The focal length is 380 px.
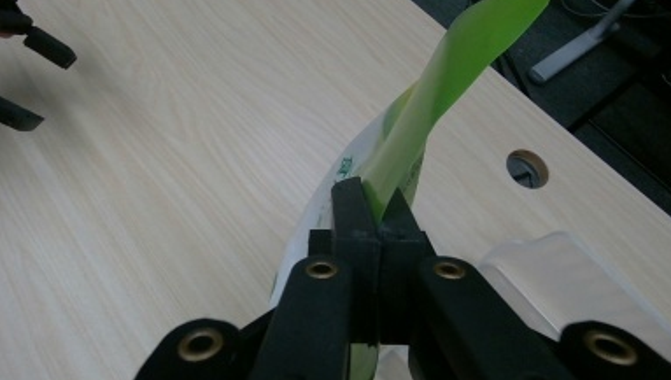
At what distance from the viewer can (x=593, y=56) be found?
1510mm

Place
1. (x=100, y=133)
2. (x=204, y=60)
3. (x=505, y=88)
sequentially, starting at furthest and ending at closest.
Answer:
(x=505, y=88)
(x=204, y=60)
(x=100, y=133)

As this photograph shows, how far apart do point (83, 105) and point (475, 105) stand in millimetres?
443

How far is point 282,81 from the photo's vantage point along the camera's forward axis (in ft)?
1.44

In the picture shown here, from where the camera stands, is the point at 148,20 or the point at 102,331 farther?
the point at 148,20

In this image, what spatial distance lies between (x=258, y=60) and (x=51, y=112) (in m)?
0.23

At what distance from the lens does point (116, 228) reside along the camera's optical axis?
34.9 centimetres

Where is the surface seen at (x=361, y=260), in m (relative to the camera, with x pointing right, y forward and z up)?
(0.005, 0.079, -0.014)

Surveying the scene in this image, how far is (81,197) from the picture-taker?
35.7 cm

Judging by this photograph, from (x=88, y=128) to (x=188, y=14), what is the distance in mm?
189

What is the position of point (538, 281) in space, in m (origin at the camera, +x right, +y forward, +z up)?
(0.185, 0.349, -0.083)

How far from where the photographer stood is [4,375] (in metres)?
0.29

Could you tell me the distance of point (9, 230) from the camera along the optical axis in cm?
33.6

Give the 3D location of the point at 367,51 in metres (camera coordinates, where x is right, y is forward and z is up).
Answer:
(0.040, 0.476, 0.174)

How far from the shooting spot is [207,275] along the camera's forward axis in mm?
341

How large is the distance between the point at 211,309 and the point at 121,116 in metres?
0.23

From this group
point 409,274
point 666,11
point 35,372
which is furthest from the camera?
point 666,11

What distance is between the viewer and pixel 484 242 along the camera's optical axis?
38.5 cm

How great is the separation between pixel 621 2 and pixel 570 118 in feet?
1.57

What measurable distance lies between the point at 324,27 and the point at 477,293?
479 millimetres

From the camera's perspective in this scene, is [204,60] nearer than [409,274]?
No

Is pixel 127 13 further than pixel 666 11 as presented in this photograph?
No

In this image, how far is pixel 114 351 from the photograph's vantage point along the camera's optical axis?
307 mm
